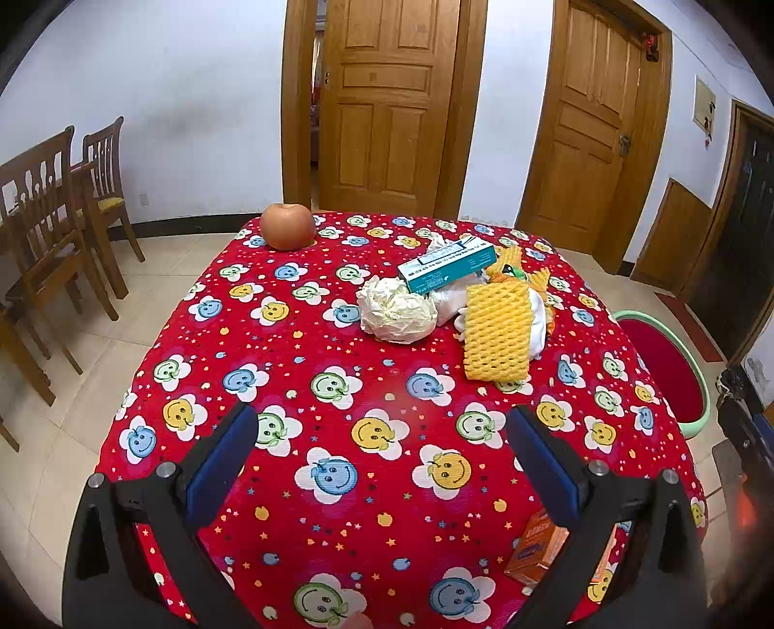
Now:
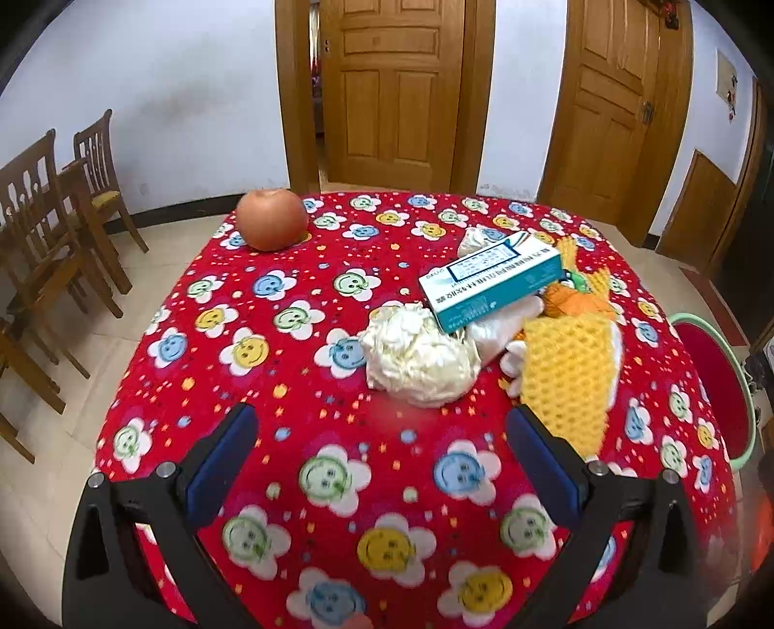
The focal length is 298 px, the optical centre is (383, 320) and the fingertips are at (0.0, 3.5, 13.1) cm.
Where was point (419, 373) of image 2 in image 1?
[395, 315]
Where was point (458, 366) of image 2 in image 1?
[421, 312]
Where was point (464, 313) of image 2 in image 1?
[426, 283]
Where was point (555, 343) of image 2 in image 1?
[487, 298]
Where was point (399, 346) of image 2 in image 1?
[383, 295]
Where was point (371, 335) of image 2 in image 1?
[365, 290]
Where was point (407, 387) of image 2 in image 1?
[387, 325]
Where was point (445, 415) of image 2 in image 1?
[414, 351]
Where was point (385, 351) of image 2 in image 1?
[374, 299]
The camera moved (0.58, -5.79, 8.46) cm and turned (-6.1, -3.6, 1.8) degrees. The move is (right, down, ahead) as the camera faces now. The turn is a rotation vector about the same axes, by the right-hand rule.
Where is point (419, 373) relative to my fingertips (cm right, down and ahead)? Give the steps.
Match in image 1: (395, 315)
Lens distortion: small
Without the rotation = (395, 315) rotated by (6.1, 3.6, -1.8) degrees = (413, 282)
Disparity in y = 282 − 373 = -91 px
Pixels from centre = 282 − 320 = -38 px
Depth = (focal length × move down − pixels from centre × move ahead) ÷ disparity = (298 × (-5.79) − (-38) × 8.46) ÷ (-91) = (-1725.42 − (-321.48)) ÷ (-91) = -1403.94 ÷ (-91) = 15.4 cm
Right of the camera = (x − centre x) × depth ÷ focal length = (419 − 383) × 15.4 ÷ 298 = 1.9 cm
Down from the camera = (y − centre y) × depth ÷ focal length = (373 − 320) × 15.4 ÷ 298 = 2.7 cm
Offset = (right, down, depth) − fingertips = (1.9, 2.7, 15.4) − (0.0, 3.5, 13.1) = (1.9, -0.8, 2.3) cm
Between the fingers? no
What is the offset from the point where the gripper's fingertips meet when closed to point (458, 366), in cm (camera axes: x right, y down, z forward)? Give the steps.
Match in image 1: (421, 312)
Lens distortion: small
Without the rotation = (421, 312) rotated by (6.1, 3.6, -1.8) degrees = (440, 278)
Disparity in y = 278 − 366 = -88 px
Pixels from centre = 278 − 320 = -42 px
Depth = (focal length × move down − pixels from centre × move ahead) ÷ disparity = (298 × (-5.79) − (-42) × 8.46) ÷ (-88) = (-1725.42 − (-355.32)) ÷ (-88) = -1370.1 ÷ (-88) = 15.6 cm
Right of the camera ≈ 4.1 cm
Down from the camera ≈ 2.5 cm
Offset = (right, down, depth) − fingertips = (4.1, 2.5, 15.6) − (0.0, 3.5, 13.1) = (4.1, -1.0, 2.5) cm
Between the fingers? no
